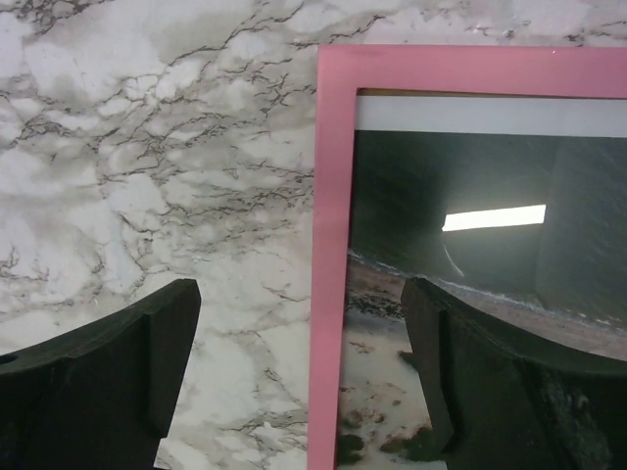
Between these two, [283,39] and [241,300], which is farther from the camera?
[241,300]

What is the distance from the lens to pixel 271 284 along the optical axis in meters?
0.258

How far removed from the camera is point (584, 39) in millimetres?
177

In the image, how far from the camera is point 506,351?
7.7 cm

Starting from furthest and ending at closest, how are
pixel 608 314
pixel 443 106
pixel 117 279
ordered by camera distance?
pixel 117 279 > pixel 608 314 > pixel 443 106

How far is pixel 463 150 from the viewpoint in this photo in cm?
20.2

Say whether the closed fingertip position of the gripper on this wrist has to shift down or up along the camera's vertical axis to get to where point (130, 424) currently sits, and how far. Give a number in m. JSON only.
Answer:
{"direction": "down", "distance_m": 0.027}

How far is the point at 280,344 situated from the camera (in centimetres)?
27.4

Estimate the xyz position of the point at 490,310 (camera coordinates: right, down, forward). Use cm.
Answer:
(10.5, 4.4, 23.0)

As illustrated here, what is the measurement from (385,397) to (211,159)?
0.194 m

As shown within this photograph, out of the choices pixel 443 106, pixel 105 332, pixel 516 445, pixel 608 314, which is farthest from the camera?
pixel 608 314

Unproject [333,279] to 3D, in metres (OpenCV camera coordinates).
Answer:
(0.010, 0.025, 0.229)

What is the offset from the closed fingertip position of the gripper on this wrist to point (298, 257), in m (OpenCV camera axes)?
(-0.005, -0.007, 0.099)

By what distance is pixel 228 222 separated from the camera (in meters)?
0.249

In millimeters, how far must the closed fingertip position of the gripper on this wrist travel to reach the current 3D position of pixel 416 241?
95

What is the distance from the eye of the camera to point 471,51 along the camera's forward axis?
178 millimetres

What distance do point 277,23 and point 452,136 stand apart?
0.359ft

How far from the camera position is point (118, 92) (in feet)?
0.769

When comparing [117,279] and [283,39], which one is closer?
[283,39]

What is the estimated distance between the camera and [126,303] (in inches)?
11.47

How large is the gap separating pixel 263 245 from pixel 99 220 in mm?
122

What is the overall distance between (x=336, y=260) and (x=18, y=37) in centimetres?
24.0

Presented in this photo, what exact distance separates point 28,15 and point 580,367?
314mm

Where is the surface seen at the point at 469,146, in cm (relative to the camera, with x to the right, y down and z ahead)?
(8.0, -4.8, 20.0)

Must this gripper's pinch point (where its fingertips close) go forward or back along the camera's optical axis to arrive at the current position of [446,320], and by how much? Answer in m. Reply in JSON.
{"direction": "back", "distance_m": 0.046}

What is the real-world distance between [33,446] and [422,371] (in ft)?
0.346

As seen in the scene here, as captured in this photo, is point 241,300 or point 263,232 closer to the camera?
point 263,232
